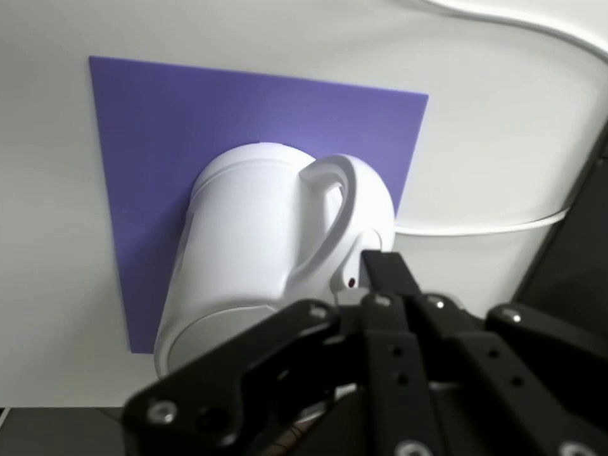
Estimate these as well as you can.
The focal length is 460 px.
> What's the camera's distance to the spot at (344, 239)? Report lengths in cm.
approximately 24.1 cm
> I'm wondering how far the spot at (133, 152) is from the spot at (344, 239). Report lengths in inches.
approximately 9.0 in
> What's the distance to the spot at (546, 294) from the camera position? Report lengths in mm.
approximately 480 mm
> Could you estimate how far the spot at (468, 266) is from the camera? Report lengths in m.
approximately 0.465 m
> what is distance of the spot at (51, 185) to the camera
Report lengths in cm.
approximately 40.3 cm
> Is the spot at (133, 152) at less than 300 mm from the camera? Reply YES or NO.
NO
